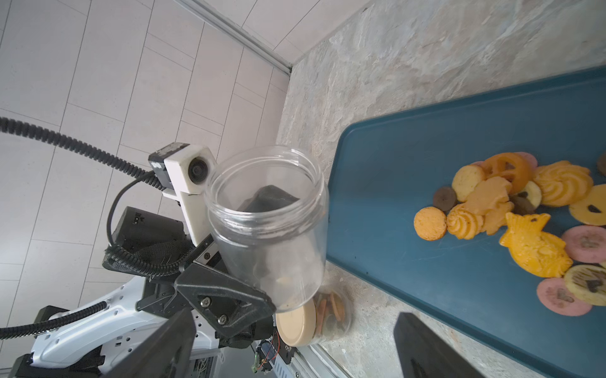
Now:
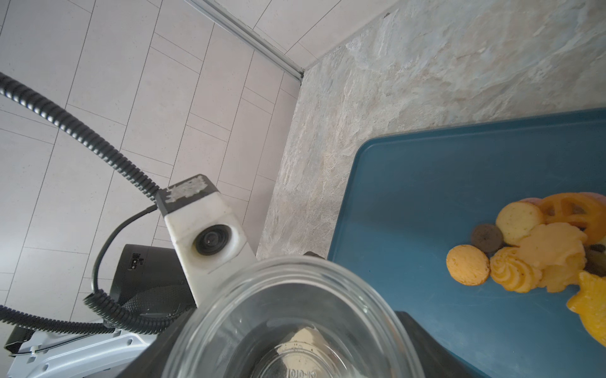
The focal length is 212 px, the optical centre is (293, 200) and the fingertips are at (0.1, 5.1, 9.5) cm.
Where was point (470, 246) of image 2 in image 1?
[432, 208]
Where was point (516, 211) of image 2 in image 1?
[465, 173]
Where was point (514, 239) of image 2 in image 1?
[464, 196]
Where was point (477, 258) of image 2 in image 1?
[437, 216]
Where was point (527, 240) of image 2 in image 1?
[472, 194]
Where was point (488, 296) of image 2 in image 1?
[446, 247]
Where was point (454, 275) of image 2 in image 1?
[420, 234]
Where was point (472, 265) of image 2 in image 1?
[433, 223]
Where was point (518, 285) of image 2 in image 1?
[466, 233]
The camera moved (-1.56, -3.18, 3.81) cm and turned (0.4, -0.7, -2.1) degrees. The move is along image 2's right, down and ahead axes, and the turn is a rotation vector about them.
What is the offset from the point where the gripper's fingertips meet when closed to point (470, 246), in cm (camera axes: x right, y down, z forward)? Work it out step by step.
Match in image 1: (432, 208)
Lens distortion: small
Without the rotation = (432, 208) rotated by (-0.4, 0.7, 2.1) degrees = (435, 215)
Shift in x = 435 − 470 = -35 px
Pixels from centre = 435 − 293 = 142 px
Depth = (focal length × move right − pixels from centre × move ahead) / shift = (212 × (-1.56) − 142 × 3.81) / (-35) = (-330.72 − 541.02) / (-35) = -871.74 / (-35) = 24.9 cm
Right of the camera ≈ 20.8 cm
Down from the camera ≈ 5.1 cm
Offset = (right, down, depth) − fingertips = (20.8, 5.1, 24.9) − (0.1, 5.1, 9.5) = (20.7, 0.0, 15.4) cm
Would closing now pinch that exact spot? no
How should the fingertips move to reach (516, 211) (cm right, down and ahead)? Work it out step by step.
Match in image 1: (465, 173)
Lens distortion: small
Without the rotation = (465, 173) rotated by (-0.4, 0.7, 2.1) degrees = (470, 181)
Shift in x = 470 − 516 = -46 px
Pixels from centre = 470 − 293 = 177 px
Depth = (focal length × move right − pixels from centre × move ahead) / shift = (212 × (-1.56) − 177 × 3.81) / (-46) = (-330.72 − 674.37) / (-46) = -1005.09 / (-46) = 21.8 cm
Right of the camera = (x − centre x) × depth / focal length = (516 − 293) × 21.8 / 212 = 22.9 cm
Down from the camera = (y − centre y) × depth / focal length = (211 − 200) × 21.8 / 212 = 1.1 cm
Offset = (right, down, depth) − fingertips = (22.9, 1.1, 21.8) − (0.1, 5.1, 9.5) = (22.8, -4.0, 12.3) cm
Would closing now pinch that exact spot? no
